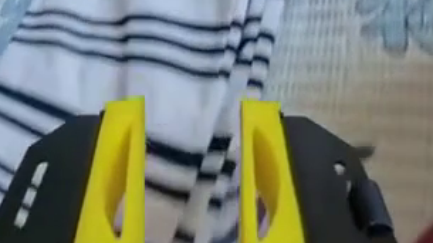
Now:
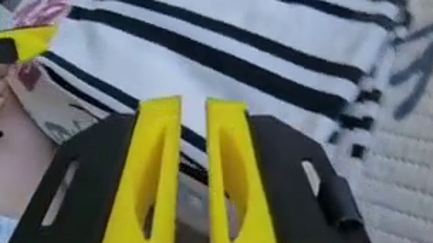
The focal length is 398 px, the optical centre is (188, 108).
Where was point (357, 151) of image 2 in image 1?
out of view
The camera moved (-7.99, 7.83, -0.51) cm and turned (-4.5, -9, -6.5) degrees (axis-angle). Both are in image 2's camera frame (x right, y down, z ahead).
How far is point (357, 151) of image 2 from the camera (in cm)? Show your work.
Match in image 1: out of view, so can't triangulate
Depth ≈ 21.5 cm
